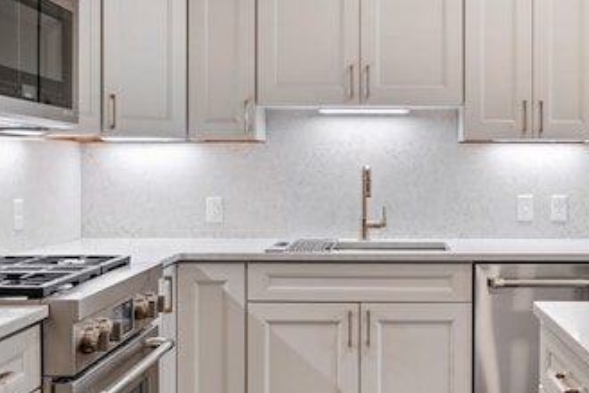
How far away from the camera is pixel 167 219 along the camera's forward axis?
11.8 feet

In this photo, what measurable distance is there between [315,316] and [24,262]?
3.61 feet

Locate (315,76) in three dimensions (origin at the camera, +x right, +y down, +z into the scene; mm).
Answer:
(93, -519, 3188)

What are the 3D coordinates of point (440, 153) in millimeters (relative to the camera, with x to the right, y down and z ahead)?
(693, -204, 3439)

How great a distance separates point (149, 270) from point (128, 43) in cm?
106

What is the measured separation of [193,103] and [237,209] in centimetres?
57

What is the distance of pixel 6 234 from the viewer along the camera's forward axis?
2.90 metres

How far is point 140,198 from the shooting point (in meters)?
3.60

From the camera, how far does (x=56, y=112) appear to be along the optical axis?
2315 millimetres

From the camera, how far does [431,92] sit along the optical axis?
312 centimetres

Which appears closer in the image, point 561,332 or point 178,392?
point 561,332

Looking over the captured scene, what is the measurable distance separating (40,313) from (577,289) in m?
2.00

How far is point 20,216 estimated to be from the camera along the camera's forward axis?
3.00 m

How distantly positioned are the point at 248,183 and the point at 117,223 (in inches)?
25.1

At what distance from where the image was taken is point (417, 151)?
136 inches

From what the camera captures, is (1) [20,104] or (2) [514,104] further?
(2) [514,104]

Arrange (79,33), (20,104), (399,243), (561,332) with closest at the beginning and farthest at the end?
(561,332) < (20,104) < (79,33) < (399,243)

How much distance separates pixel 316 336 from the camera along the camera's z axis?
9.81 feet

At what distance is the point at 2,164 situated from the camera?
289cm

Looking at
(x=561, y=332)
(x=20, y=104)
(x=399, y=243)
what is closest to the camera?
(x=561, y=332)

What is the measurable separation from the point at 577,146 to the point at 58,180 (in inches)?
92.5

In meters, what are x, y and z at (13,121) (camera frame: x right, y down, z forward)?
(-0.78, -0.21, 2.19)

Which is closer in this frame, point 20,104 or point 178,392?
point 20,104
